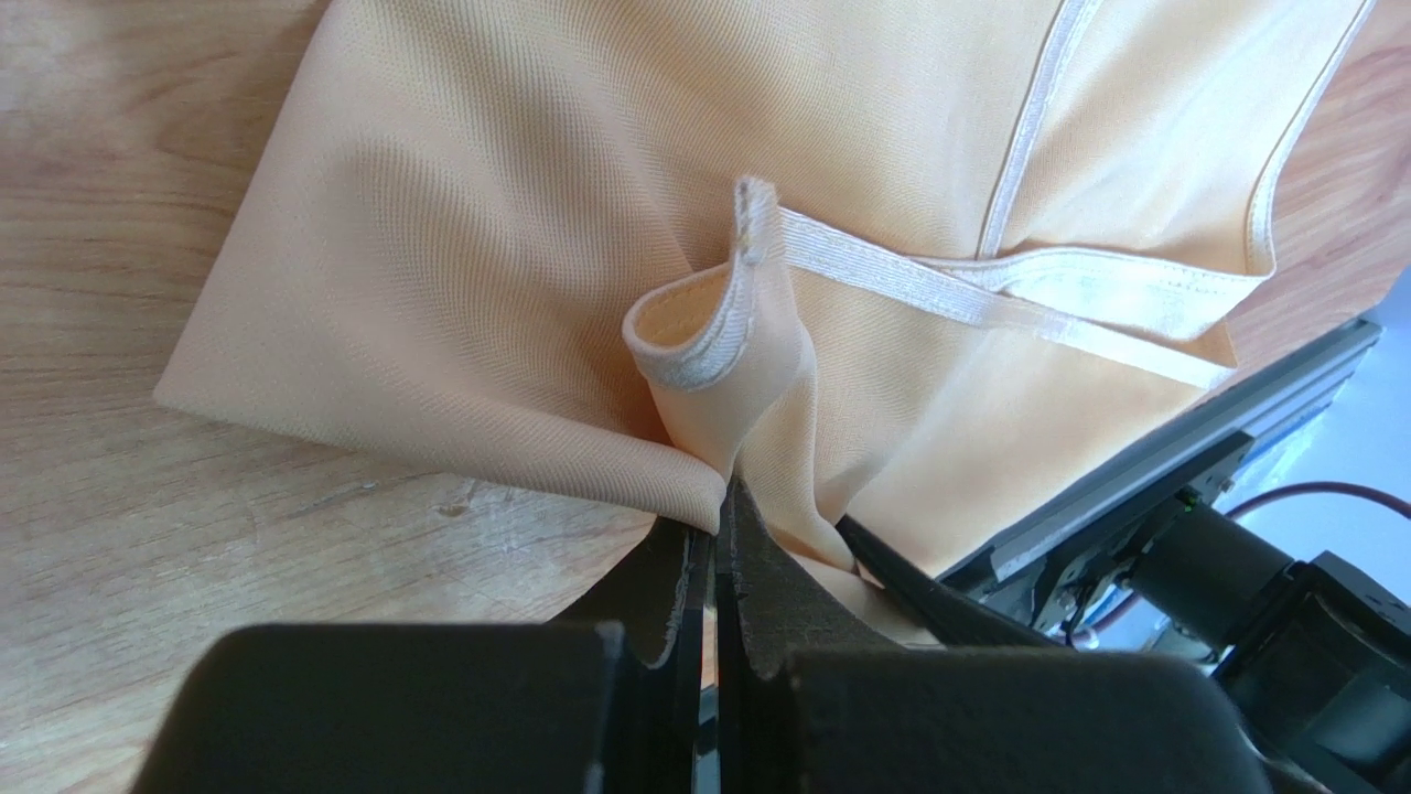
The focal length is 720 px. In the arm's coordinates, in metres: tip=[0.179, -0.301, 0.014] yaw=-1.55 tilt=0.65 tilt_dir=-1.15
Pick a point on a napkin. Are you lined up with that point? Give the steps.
Napkin: at (547, 215)
Where the gripper would land, going straight down: (688, 470)
Error right in the picture ≈ -0.025 m
Error up in the picture ≈ 0.064 m
Picture right, in the arm's axes = (cos(yaw), sin(yaw)) = (cos(-1.55), sin(-1.55)) = (0.021, -1.000)
Picture up, in the arm's axes = (-sin(yaw), cos(yaw)) = (1.000, 0.021)
Move = error right * picture right + error up * picture up = -0.025 * (0.021, -1.000) + 0.064 * (1.000, 0.021) = (0.063, 0.026) m
Target = tip + move = (0.179, -0.301) + (0.063, 0.026) = (0.242, -0.275) m
Distance to move = sqrt(0.063^2 + 0.026^2) = 0.068 m
Lined up (within 0.02 m)? 0.068 >= 0.02, so no
